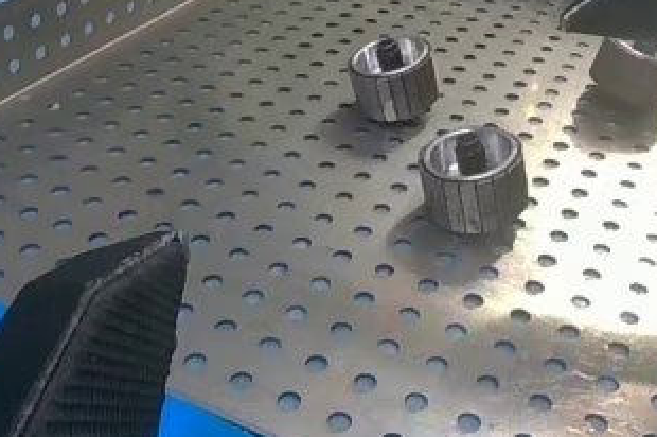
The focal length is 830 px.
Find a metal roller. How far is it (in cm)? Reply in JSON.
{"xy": [473, 177], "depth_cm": 26.8}
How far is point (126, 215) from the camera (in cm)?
28.4
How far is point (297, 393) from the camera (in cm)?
22.0
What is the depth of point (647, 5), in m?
0.268
